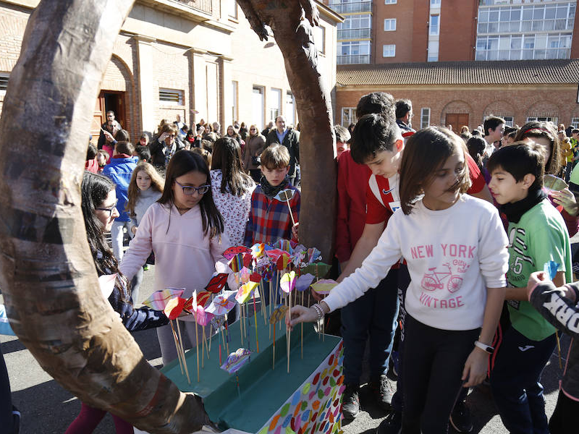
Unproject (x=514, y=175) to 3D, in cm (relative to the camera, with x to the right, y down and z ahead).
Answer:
(113, -21, 211)

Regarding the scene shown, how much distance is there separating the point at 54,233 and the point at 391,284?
2323mm

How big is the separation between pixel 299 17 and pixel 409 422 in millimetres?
1848

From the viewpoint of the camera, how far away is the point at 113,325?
2.76 ft

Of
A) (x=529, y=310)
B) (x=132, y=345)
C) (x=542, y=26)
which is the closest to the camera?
(x=132, y=345)

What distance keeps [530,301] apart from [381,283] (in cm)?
118

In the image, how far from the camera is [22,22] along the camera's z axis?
980cm

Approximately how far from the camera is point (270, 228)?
3199 millimetres

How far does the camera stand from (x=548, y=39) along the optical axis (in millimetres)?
34390

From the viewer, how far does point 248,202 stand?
11.7 ft

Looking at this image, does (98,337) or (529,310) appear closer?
(98,337)

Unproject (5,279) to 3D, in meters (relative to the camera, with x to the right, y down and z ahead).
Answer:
(-0.48, 0.11, 0.71)

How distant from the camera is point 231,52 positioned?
17.5m

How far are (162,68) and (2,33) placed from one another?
4.69m

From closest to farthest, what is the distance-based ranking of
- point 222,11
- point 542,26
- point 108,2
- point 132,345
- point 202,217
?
point 108,2, point 132,345, point 202,217, point 222,11, point 542,26

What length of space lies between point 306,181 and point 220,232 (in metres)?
0.71

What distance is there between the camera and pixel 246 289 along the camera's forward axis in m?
1.63

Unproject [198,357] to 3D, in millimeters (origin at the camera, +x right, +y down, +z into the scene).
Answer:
(-359, 556, 1659)

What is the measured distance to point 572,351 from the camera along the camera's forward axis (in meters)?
1.60

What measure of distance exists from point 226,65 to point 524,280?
15.4 m

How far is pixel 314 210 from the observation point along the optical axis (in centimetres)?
213

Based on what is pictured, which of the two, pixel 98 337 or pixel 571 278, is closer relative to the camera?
pixel 98 337

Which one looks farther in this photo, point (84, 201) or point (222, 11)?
point (222, 11)
